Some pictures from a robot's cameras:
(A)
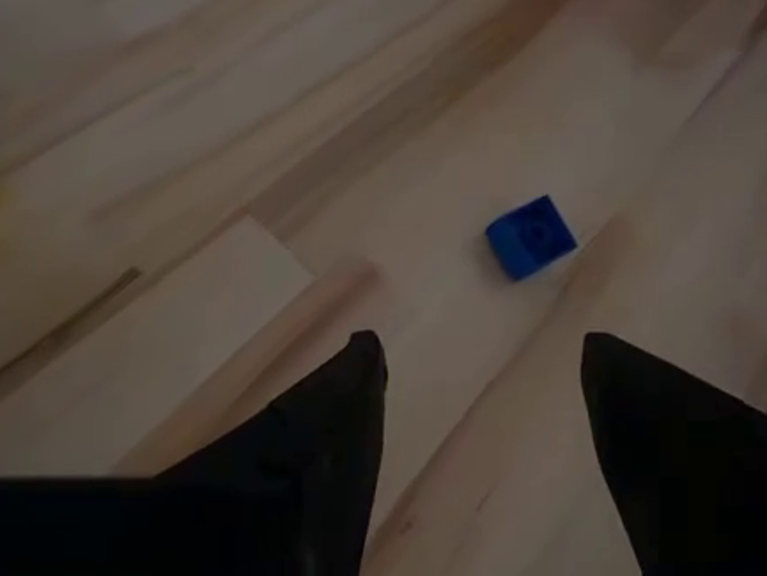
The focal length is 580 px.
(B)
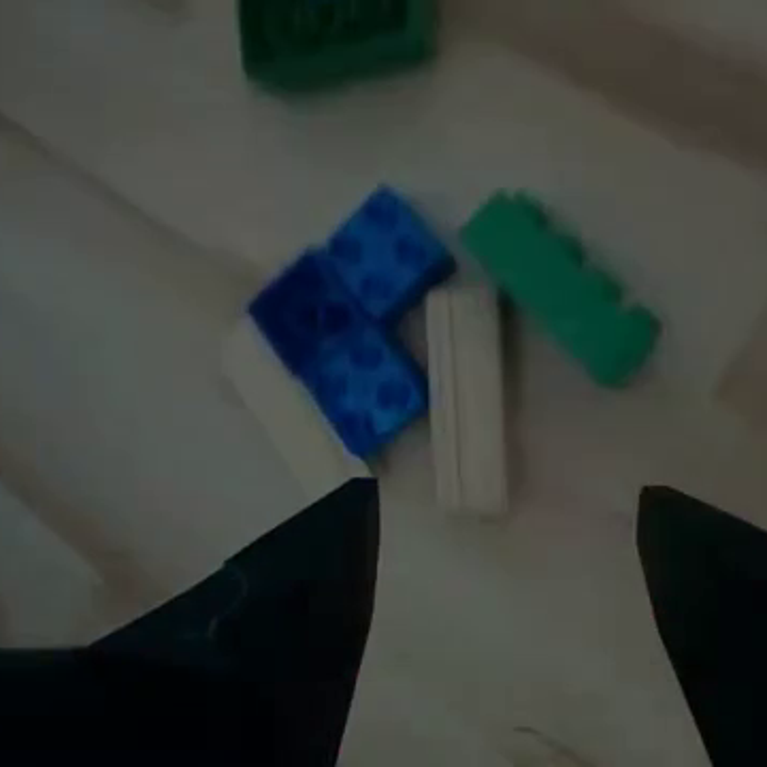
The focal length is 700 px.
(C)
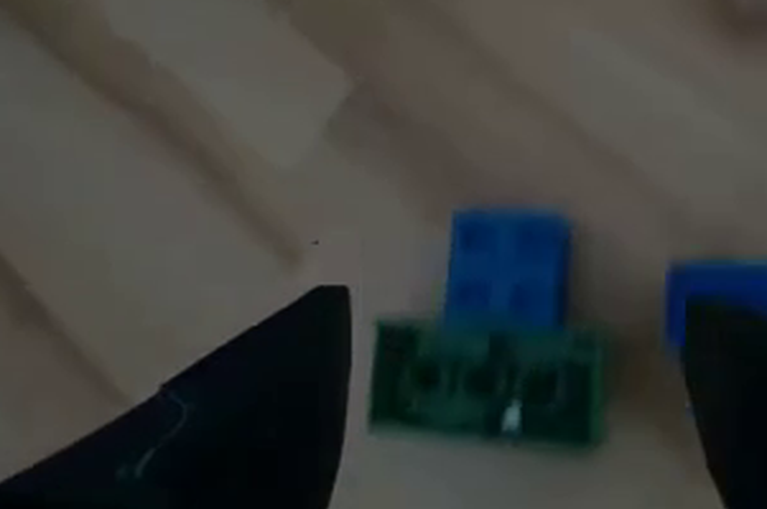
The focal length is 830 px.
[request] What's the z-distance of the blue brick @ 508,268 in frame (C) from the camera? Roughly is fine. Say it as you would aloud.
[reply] nine inches
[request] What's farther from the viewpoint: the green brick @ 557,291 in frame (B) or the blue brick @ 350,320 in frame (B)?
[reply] the blue brick
